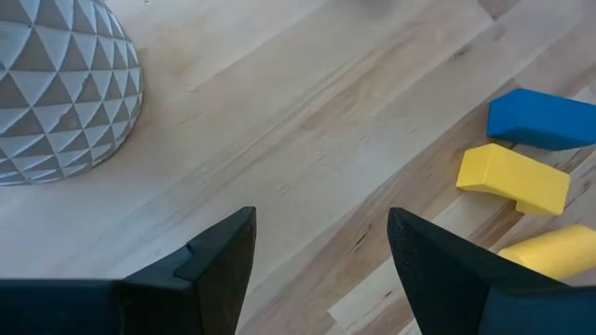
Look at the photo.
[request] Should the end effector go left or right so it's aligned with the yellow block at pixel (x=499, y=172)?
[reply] Measured against the claw, the yellow block at pixel (x=499, y=172) lies right.
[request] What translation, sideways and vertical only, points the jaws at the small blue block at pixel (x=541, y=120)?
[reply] Depth aside, aligning with the small blue block at pixel (x=541, y=120) needs a move of 6.1in to the right and 0.7in up.
